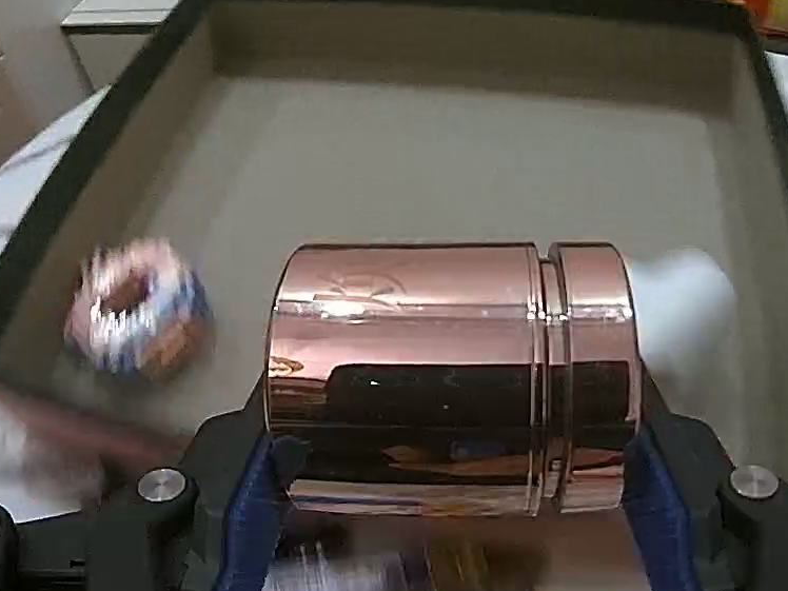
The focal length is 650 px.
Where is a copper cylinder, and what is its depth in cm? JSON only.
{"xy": [444, 381], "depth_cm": 8.4}
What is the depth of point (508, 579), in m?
0.167
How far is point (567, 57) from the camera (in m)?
0.316
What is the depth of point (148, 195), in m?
0.283
